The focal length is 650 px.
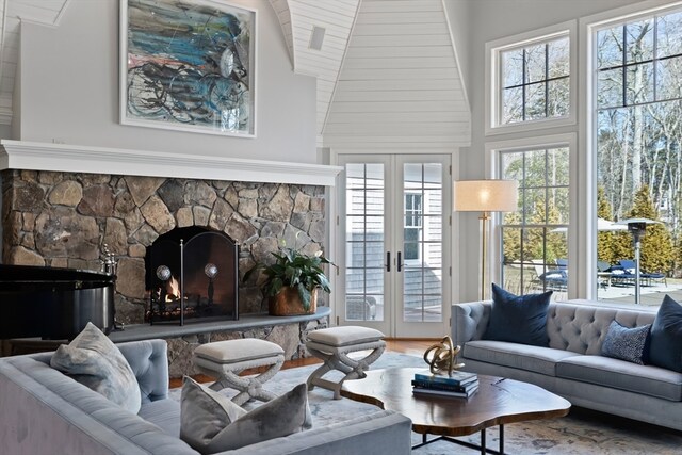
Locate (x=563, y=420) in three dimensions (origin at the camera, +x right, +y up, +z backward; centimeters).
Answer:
(151, -131, -440)

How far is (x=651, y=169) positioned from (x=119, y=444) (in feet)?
17.6

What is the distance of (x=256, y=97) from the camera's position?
634 centimetres

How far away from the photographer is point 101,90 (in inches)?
214

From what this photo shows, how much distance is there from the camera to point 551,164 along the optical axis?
6586 millimetres

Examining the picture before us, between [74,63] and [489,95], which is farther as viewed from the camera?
[489,95]

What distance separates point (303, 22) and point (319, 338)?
10.8 ft

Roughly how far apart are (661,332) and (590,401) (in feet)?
2.06

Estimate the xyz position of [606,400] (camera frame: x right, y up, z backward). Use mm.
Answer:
(1687, -1095, -4117)

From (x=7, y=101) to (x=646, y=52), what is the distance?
216 inches

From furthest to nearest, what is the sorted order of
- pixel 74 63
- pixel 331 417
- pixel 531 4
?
pixel 531 4
pixel 74 63
pixel 331 417

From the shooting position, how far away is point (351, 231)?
7.47m

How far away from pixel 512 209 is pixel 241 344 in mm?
2779

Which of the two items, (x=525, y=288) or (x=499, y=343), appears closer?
(x=499, y=343)

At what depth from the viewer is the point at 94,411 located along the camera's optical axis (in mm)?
2006

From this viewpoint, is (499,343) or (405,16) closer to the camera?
(499,343)

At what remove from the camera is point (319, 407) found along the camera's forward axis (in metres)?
4.66

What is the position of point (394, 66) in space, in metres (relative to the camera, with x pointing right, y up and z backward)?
(0.59, 1.76, -7.10)

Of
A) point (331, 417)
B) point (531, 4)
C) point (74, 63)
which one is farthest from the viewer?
point (531, 4)

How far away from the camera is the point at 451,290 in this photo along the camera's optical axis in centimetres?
738

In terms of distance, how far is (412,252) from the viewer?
293 inches

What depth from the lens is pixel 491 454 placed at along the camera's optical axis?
3.66 m

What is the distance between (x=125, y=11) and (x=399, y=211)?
3555mm
